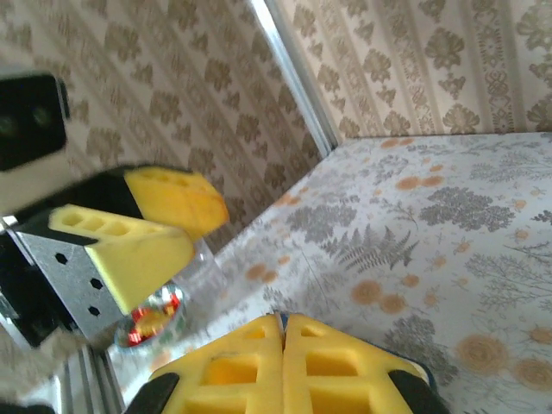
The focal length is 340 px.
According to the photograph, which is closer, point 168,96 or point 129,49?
point 129,49

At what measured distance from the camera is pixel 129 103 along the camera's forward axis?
25.64 inches

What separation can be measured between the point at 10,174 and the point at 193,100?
603 millimetres

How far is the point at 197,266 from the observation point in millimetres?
559

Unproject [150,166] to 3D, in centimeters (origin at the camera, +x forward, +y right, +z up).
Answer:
(20.5, -7.8, 2.5)

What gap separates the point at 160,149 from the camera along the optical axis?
2.279 feet

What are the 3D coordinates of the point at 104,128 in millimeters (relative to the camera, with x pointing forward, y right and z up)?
(632, -328, 147)

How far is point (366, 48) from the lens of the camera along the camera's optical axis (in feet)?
2.205

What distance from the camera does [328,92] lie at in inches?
32.61

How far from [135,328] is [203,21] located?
0.616 metres

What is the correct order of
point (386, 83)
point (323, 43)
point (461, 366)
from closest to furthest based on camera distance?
point (461, 366), point (386, 83), point (323, 43)

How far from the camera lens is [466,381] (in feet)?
0.977

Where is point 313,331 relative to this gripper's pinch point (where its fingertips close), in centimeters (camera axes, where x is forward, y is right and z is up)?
(-1.2, 0.7, 0.6)

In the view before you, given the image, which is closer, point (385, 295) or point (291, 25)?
point (385, 295)

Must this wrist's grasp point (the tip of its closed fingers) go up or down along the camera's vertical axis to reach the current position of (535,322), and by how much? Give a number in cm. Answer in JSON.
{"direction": "down", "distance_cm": 7.2}

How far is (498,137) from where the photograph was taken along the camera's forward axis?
0.565 meters

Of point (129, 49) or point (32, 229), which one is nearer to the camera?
point (32, 229)

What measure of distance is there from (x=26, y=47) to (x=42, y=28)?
0.136ft

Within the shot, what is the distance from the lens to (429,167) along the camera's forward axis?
0.589 m

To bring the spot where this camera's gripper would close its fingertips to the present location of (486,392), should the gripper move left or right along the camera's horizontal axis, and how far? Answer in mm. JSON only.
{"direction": "right", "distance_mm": 176}

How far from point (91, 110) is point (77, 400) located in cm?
49.5

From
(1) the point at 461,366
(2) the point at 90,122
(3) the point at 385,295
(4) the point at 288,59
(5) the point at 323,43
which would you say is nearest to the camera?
(1) the point at 461,366

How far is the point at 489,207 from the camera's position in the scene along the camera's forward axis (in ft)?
1.477

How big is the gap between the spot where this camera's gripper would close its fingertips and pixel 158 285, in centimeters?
7.3

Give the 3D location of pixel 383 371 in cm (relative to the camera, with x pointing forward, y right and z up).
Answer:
(6.3, 2.0, -3.1)

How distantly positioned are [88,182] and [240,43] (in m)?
0.675

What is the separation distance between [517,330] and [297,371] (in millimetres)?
342
